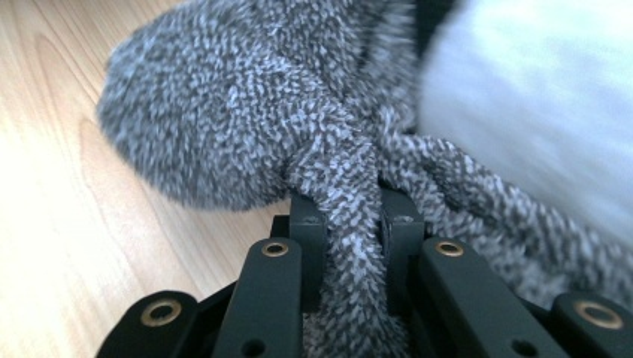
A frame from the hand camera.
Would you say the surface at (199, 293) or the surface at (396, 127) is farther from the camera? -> surface at (199, 293)
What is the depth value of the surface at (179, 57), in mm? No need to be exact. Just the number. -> 91
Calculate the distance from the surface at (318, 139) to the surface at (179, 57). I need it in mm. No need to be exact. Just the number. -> 46
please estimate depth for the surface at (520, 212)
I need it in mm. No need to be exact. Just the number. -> 83
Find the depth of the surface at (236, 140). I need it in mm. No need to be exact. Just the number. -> 90
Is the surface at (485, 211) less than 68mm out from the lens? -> No
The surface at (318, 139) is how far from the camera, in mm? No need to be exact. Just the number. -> 85
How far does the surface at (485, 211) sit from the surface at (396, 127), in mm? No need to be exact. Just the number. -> 33
